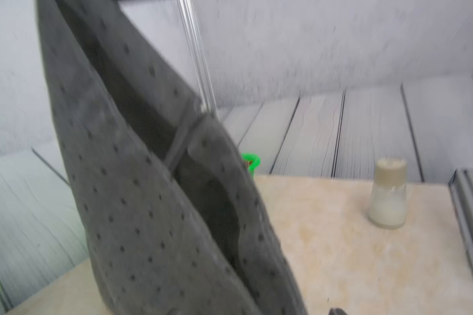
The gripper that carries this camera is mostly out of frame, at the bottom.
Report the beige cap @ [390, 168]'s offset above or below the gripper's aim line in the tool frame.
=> The up/down move of the end effector in its own frame that lines it up with the beige cap @ [390, 168] is 0.065m down.
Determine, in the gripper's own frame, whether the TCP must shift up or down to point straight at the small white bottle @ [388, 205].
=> In the gripper frame, pointing straight at the small white bottle @ [388, 205] requires the gripper to move down.
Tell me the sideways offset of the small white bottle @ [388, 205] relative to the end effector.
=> Compared with the fingertips, the small white bottle @ [388, 205] sits off to the side by 0.255m to the right.
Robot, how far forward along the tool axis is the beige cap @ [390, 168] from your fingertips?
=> The axial distance from the jaws to the beige cap @ [390, 168] is 0.296m.
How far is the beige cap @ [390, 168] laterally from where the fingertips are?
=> The off-center distance of the beige cap @ [390, 168] from the gripper centerline is 0.249m to the right.
